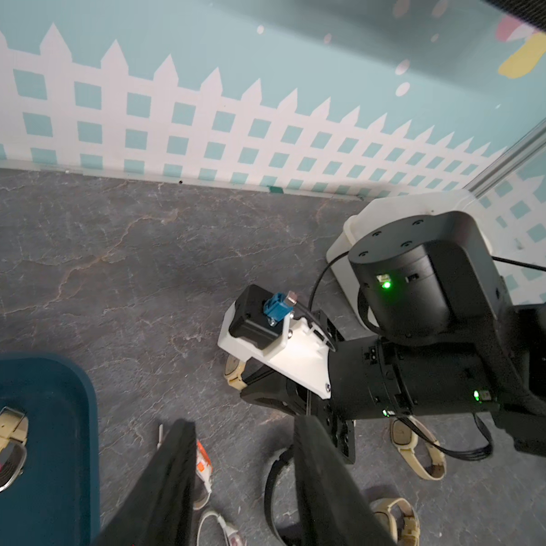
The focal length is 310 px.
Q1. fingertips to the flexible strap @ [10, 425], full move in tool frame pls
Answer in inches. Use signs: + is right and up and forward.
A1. (-6.7, -4.5, 3.5)

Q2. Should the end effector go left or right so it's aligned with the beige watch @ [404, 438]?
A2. right

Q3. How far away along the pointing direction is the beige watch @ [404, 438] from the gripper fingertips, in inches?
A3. 7.1

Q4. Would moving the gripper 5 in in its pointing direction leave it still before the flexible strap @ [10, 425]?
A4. Nope

